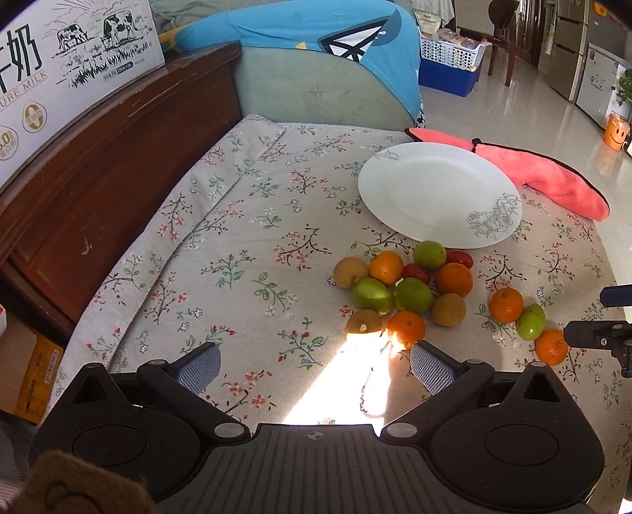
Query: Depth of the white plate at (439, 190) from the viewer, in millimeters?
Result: I'd say 334 mm.
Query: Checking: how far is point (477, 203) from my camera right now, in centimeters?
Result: Roughly 31.4 cm from the viewpoint.
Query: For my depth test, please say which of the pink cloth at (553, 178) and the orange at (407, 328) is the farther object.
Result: The pink cloth lies farther out.
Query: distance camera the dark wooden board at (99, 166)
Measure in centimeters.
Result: The depth is 21.6 cm.
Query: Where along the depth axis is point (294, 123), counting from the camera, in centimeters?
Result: It's 47.9 cm away.
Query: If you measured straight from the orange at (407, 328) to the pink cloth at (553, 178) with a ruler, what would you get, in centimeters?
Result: Best guess: 33.8 cm.
